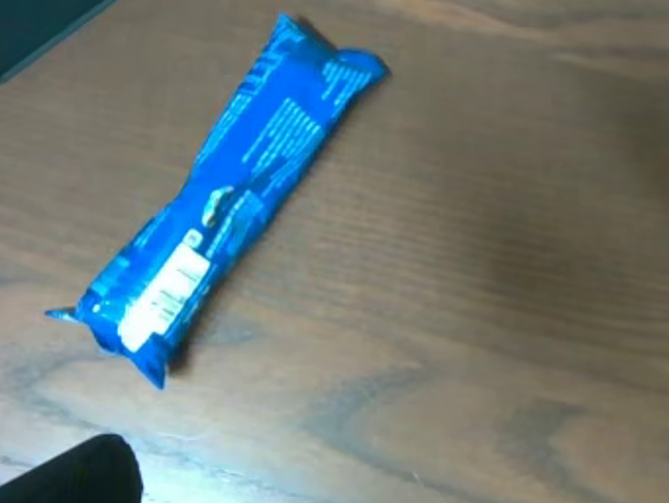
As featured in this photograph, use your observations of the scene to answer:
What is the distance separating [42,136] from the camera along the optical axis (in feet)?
1.118

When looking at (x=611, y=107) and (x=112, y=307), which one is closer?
(x=112, y=307)

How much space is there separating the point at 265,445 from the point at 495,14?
254 mm

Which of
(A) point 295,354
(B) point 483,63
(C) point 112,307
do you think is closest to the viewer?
(C) point 112,307

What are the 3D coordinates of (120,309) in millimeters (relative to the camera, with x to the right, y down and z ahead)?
(-87, 24, 283)

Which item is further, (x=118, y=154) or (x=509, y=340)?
(x=118, y=154)

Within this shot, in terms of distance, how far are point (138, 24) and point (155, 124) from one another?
0.058 meters

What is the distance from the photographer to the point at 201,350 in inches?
12.27

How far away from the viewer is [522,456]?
0.290 meters

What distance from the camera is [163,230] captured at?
28.6 centimetres

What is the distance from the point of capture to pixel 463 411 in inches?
11.68

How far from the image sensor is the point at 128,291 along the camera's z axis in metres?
0.282

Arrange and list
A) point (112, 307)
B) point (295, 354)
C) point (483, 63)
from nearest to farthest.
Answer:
1. point (112, 307)
2. point (295, 354)
3. point (483, 63)

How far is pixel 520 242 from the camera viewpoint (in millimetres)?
313

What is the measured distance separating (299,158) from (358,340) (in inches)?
3.56

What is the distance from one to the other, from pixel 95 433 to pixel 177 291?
8.0 centimetres

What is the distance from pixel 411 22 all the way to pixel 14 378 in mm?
262

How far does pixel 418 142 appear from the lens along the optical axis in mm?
328

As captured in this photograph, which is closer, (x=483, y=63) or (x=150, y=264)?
(x=150, y=264)

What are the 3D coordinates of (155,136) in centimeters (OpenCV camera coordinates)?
(-8.8, -5.8, 33.7)

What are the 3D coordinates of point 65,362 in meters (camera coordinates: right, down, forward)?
(-0.122, 0.051, 0.315)

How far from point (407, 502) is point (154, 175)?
0.199 metres

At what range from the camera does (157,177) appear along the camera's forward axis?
0.332 metres
